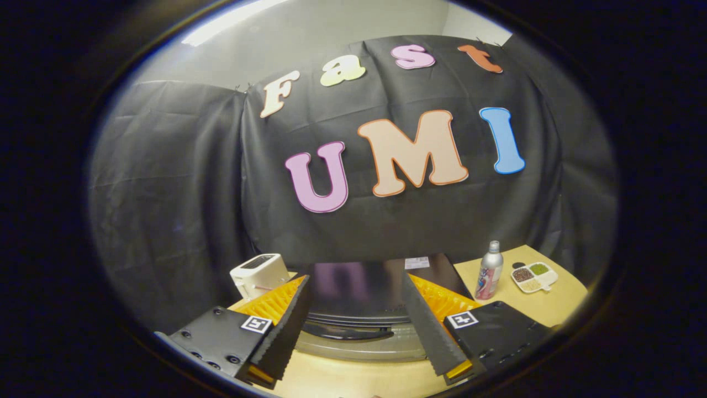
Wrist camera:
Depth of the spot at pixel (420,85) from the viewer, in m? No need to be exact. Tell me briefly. It's 0.55 metres away.
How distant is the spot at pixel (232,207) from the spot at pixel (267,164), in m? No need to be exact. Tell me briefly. 0.34 metres or so.
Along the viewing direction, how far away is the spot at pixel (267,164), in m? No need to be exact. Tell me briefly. I'd say 0.83 metres.
